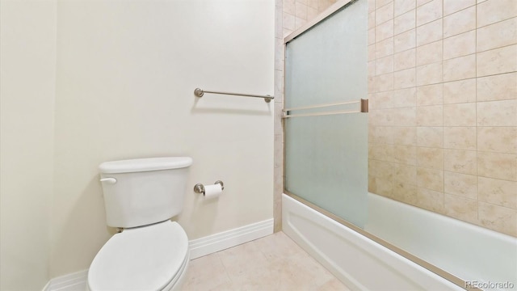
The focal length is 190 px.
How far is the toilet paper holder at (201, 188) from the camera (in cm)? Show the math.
Edges: (193, 190), (223, 185)
Actual span: about 20.3 cm
Span in the image = sqrt((223 - 193)^2 + (190 - 185)^2) = 30 px
Depth = focal length * actual span / span in the image = 190 * 20.3 / 30 = 128.6 cm
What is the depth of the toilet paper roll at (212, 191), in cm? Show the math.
Edges: (204, 190), (222, 190)
Actual span: about 11.7 cm
Span in the image = 222 - 204 = 18 px
Depth = focal length * actual span / span in the image = 190 * 11.7 / 18 = 123.5 cm
